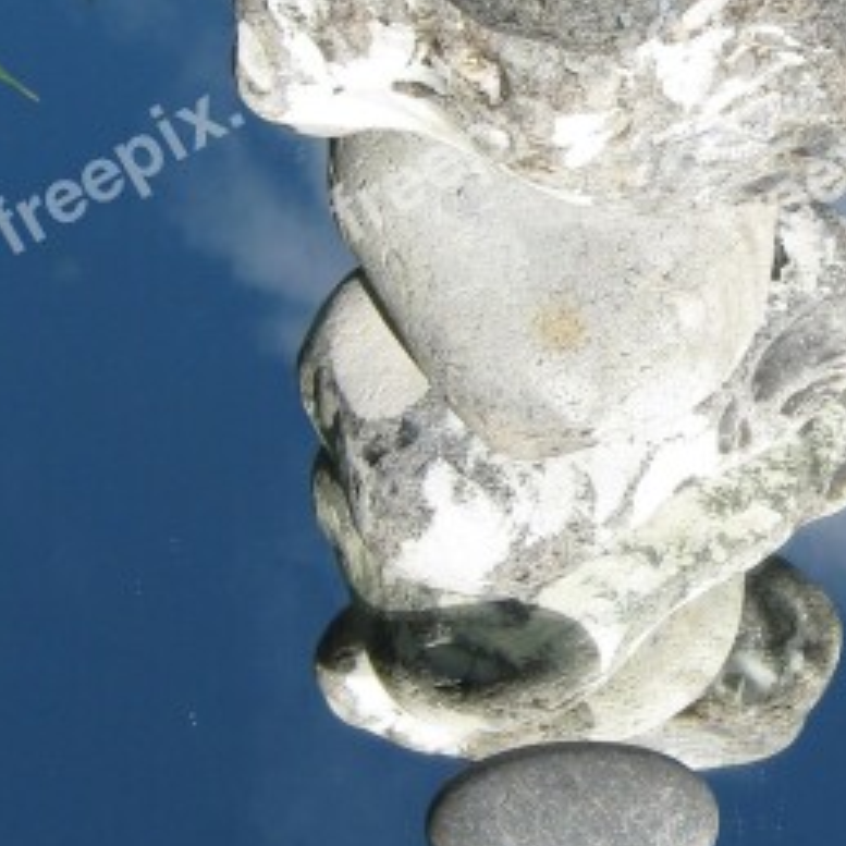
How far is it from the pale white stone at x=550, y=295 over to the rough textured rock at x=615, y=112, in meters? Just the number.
0.103

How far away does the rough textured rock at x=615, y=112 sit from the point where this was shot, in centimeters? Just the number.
114.6

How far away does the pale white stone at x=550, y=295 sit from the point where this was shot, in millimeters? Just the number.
1237

